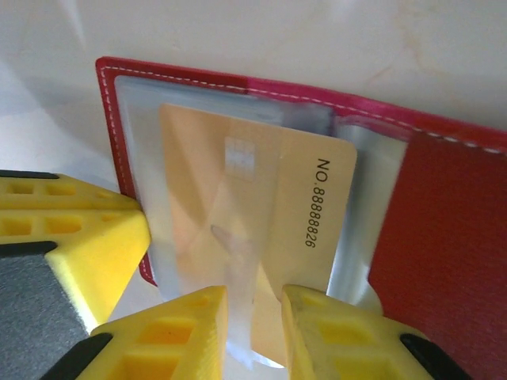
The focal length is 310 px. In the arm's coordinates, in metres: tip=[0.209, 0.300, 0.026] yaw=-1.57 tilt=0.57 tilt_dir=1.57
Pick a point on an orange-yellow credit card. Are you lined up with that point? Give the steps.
Orange-yellow credit card: pixel (261, 222)
Where the gripper would land: (268, 286)
Offset right in the image ≈ -0.004 m
Offset up in the image ≈ 0.023 m
Image right, in the arm's axes = (cos(yaw), sin(yaw)) = (cos(-1.57), sin(-1.57)) = (0.001, -1.000)
Image up, in the arm's axes = (-sin(yaw), cos(yaw)) = (1.000, 0.001)
Move = offset right · image right + offset up · image up = -0.004 · (0.001, -1.000) + 0.023 · (1.000, 0.001) = (0.023, 0.004) m
Target = tip + move = (0.209, 0.300) + (0.023, 0.004) = (0.232, 0.304) m
Distance to move = √(0.023² + 0.004²) = 0.023 m
Lined up (within 0.02 m)? 0.023 ≥ 0.02, so no
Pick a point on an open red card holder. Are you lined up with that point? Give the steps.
Open red card holder: pixel (444, 229)
Where the gripper would land: (268, 286)
Offset right in the image ≈ 0.040 m
Offset up in the image ≈ 0.036 m
Image right, in the arm's axes = (cos(yaw), sin(yaw)) = (cos(-1.57), sin(-1.57)) = (0.001, -1.000)
Image up, in the arm's axes = (-sin(yaw), cos(yaw)) = (1.000, 0.001)
Move = offset right · image right + offset up · image up = 0.040 · (0.001, -1.000) + 0.036 · (1.000, 0.001) = (0.036, -0.040) m
Target = tip + move = (0.209, 0.300) + (0.036, -0.040) = (0.245, 0.260) m
Distance to move = √(0.036² + (-0.040)²) = 0.054 m
Lined up (within 0.02 m)? 0.054 ≥ 0.02, so no
